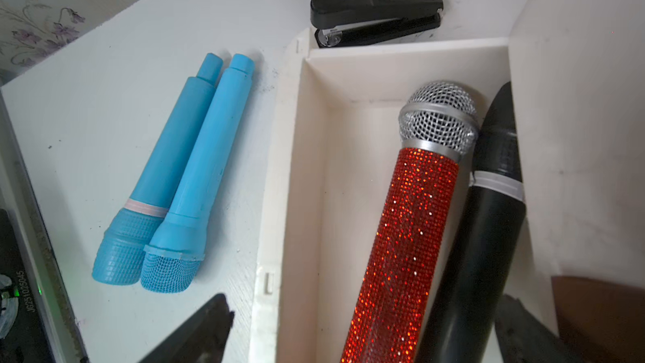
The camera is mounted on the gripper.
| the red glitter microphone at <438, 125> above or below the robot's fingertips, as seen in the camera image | above |
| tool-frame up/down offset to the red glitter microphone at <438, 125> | 1 in up |
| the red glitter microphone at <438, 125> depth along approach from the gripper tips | 4 in |
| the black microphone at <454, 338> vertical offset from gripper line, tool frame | 2 in down |
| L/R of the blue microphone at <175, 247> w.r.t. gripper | left |
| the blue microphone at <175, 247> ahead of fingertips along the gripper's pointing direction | 5 in |
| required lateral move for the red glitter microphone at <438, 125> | right |
